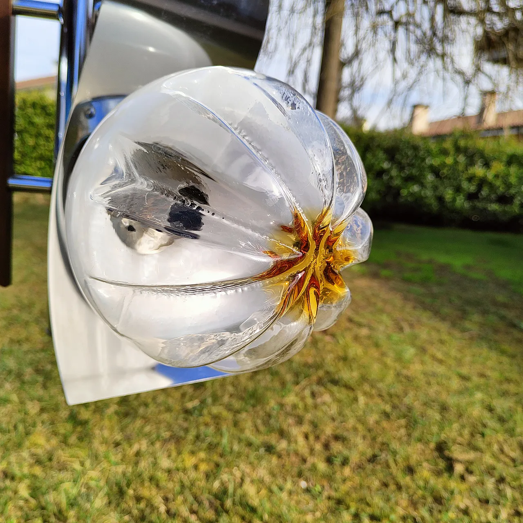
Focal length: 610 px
width of the amber glass center at (x=310, y=264) in scene	0.05 meters
the clear murano glass globe at (x=216, y=220) measured width	0.14 meters
the amber glass center at (x=310, y=264) camera depth	0.28 meters
distance camera to the clear murano glass globe at (x=216, y=220)	0.28 meters
